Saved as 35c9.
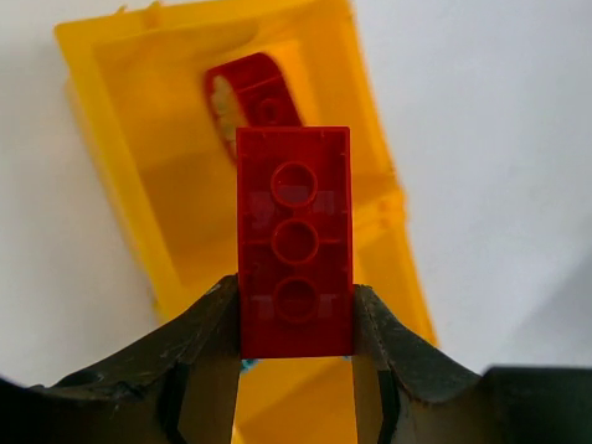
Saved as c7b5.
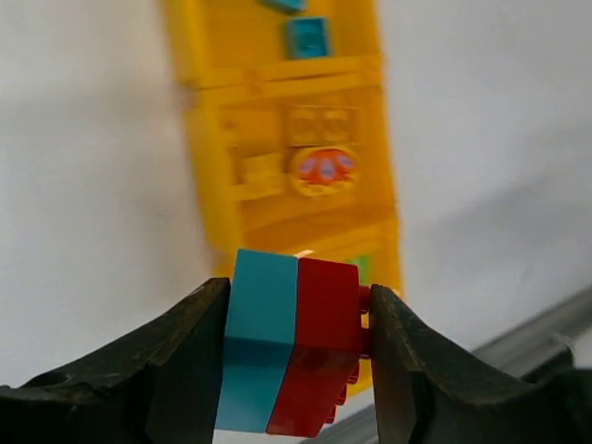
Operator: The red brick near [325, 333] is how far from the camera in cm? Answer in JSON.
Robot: {"value_cm": 13.6}
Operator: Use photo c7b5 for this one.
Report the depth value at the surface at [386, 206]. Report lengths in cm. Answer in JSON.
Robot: {"value_cm": 41.5}
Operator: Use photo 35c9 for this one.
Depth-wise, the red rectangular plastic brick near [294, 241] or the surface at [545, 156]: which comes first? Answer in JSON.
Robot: {"value": "red rectangular plastic brick near [294, 241]"}
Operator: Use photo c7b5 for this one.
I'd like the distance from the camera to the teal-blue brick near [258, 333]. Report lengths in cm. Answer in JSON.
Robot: {"value_cm": 13.3}
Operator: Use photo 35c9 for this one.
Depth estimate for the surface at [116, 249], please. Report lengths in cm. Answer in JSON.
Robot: {"value_cm": 26.3}
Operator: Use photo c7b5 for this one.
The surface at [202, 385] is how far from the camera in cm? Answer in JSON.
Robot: {"value_cm": 11.4}
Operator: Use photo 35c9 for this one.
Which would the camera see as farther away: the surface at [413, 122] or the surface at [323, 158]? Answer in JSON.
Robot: {"value": "surface at [413, 122]"}
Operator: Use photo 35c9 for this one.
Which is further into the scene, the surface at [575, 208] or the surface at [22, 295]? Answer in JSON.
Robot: {"value": "surface at [575, 208]"}
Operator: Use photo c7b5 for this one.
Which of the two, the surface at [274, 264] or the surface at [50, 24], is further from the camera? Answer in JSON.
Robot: {"value": "surface at [50, 24]"}
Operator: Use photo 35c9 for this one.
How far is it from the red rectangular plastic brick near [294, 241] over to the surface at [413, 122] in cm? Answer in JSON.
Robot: {"value_cm": 27.3}
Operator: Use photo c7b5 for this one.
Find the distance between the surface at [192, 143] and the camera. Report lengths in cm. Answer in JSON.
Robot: {"value_cm": 35.3}
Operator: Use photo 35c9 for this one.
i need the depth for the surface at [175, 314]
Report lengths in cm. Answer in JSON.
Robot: {"value_cm": 20.2}
